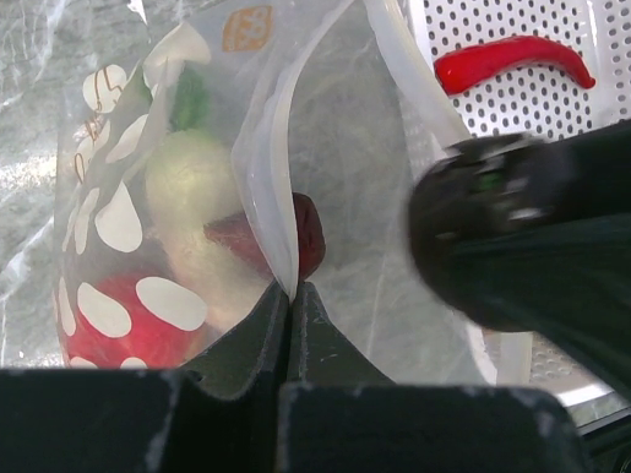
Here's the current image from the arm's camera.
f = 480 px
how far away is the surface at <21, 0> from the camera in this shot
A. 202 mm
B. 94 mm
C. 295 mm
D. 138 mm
C. 295 mm
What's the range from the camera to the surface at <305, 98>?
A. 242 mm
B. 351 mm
B. 351 mm
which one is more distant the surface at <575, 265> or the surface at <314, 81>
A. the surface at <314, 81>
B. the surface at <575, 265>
A. the surface at <314, 81>
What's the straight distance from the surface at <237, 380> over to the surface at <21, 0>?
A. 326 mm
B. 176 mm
A. 326 mm
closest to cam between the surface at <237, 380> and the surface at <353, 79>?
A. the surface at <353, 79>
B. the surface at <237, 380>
B. the surface at <237, 380>
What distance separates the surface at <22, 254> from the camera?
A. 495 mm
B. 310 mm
B. 310 mm
